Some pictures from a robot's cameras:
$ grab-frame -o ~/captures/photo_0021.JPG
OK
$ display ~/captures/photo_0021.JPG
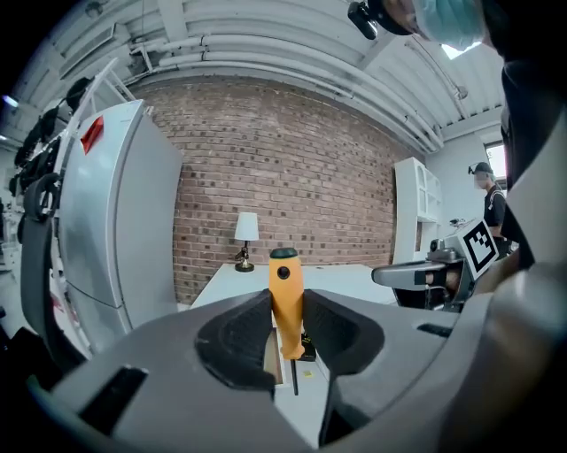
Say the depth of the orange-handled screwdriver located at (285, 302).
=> 0.100 m.
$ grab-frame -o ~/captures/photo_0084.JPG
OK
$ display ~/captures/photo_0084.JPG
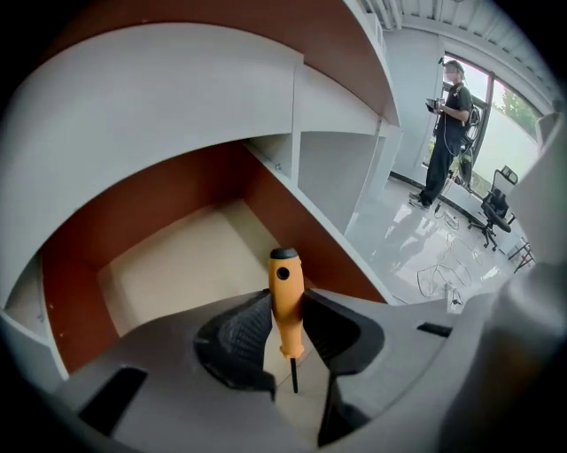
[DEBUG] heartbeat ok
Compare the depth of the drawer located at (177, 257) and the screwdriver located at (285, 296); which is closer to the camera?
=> The screwdriver.
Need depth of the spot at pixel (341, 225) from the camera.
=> 0.748 m.
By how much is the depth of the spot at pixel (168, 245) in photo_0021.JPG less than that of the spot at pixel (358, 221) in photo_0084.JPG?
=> 0.222 m.
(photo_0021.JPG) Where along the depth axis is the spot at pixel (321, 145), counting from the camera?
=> 1.132 m.
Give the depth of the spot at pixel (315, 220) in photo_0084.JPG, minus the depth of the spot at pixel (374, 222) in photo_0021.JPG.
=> -1.163 m.
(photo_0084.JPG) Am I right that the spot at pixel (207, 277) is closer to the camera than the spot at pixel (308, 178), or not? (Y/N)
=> Y.
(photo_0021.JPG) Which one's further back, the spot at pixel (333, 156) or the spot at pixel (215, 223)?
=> The spot at pixel (333, 156).
